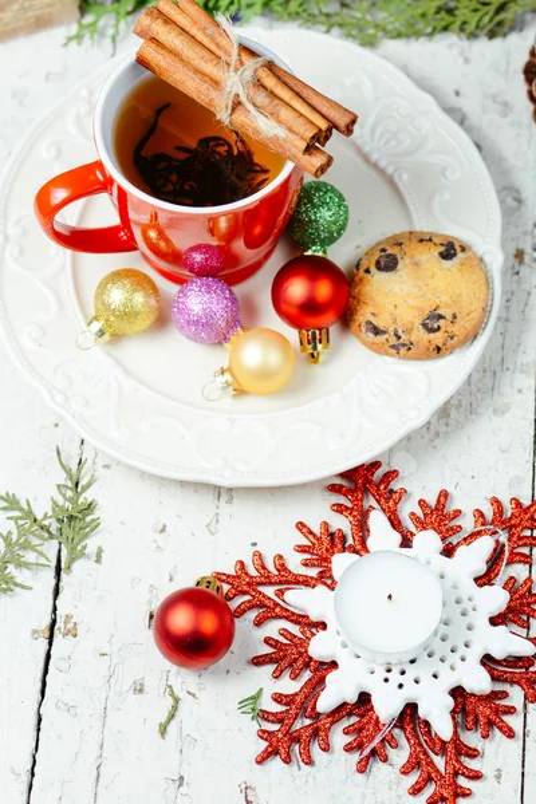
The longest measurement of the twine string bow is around 46 mm.
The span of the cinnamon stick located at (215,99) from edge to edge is 8 mm.
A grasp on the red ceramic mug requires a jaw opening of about 86 mm.
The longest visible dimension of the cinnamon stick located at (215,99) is 78 mm.
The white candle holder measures 83 mm across.
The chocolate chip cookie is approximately 54 mm in width.
